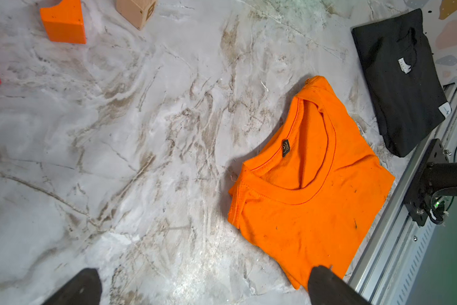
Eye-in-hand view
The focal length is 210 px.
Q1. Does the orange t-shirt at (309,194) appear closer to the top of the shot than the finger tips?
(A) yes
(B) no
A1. (A)

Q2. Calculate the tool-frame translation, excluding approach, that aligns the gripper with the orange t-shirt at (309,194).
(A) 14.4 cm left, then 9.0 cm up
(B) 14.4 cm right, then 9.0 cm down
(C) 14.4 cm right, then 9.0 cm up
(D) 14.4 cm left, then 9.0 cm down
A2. (B)

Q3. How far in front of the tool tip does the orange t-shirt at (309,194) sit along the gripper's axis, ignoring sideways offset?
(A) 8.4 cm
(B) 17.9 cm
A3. (B)

